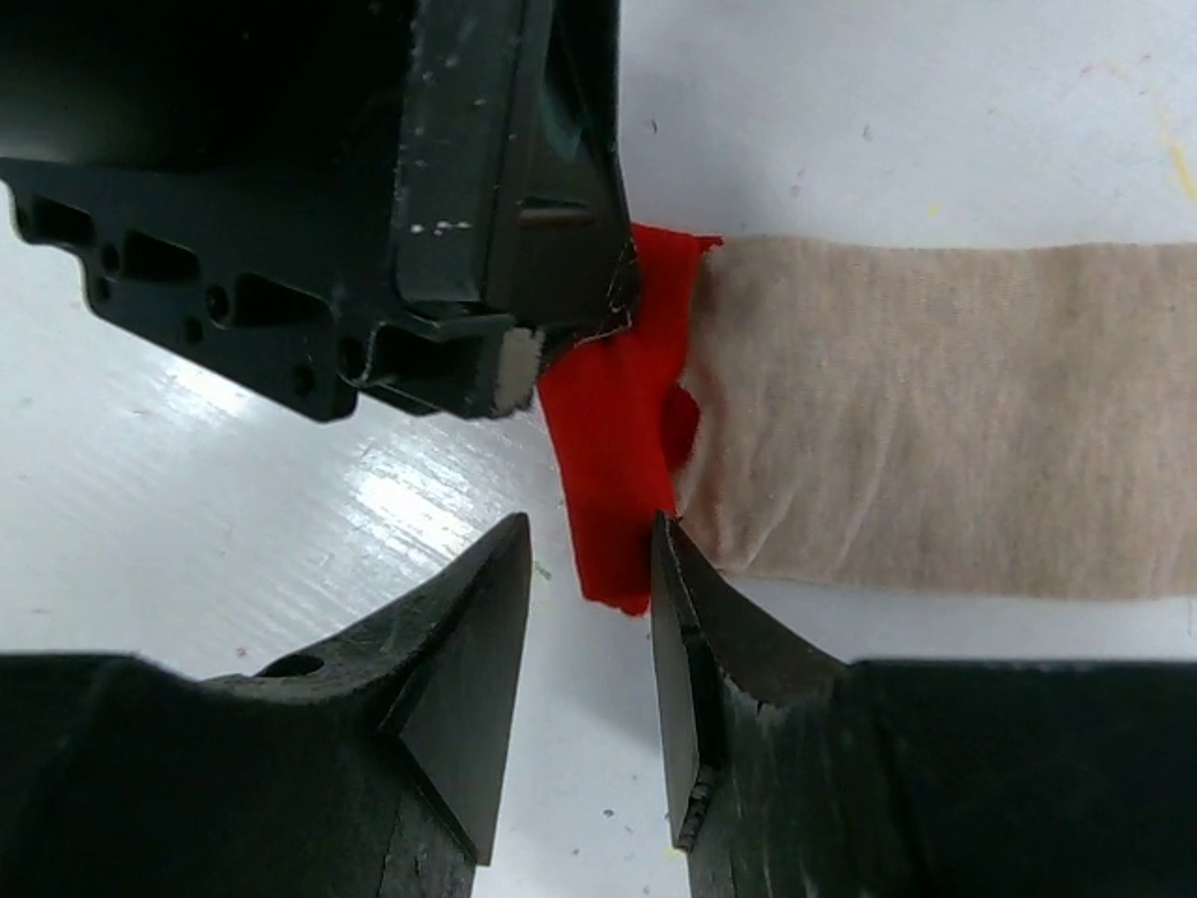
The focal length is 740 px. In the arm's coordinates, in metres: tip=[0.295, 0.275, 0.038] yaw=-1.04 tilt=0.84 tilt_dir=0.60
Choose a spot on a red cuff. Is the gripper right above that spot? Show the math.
Red cuff: at (621, 416)
Where the gripper would land: (597, 524)
Offset right in the image ≈ 0.006 m
Offset up in the image ≈ 0.024 m
Image right, in the arm's axes = (cos(yaw), sin(yaw)) = (cos(-1.04), sin(-1.04)) = (0.506, -0.862)
Image up, in the arm's axes = (-sin(yaw), cos(yaw)) = (0.862, 0.506)
Move = offset right × image right + offset up × image up = 0.006 × (0.506, -0.862) + 0.024 × (0.862, 0.506) = (0.024, 0.007) m
Target = tip + move = (0.295, 0.275) + (0.024, 0.007) = (0.319, 0.282) m
Distance to move = √(0.024² + 0.007²) = 0.025 m
Lined up (within 0.02 m)? 0.025 ≥ 0.02, so no
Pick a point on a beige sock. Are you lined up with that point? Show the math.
Beige sock: at (932, 420)
Where the gripper would land: (597, 524)
Offset right in the image ≈ 0.078 m
Offset up in the image ≈ 0.024 m
Image right, in the arm's axes = (cos(yaw), sin(yaw)) = (cos(-1.04), sin(-1.04)) = (0.506, -0.862)
Image up, in the arm's axes = (-sin(yaw), cos(yaw)) = (0.862, 0.506)
Move = offset right × image right + offset up × image up = 0.078 × (0.506, -0.862) + 0.024 × (0.862, 0.506) = (0.060, -0.055) m
Target = tip + move = (0.295, 0.275) + (0.060, -0.055) = (0.355, 0.220) m
Distance to move = √(0.060² + (-0.055)²) = 0.081 m
Lined up (within 0.02 m)? 0.081 ≥ 0.02, so no
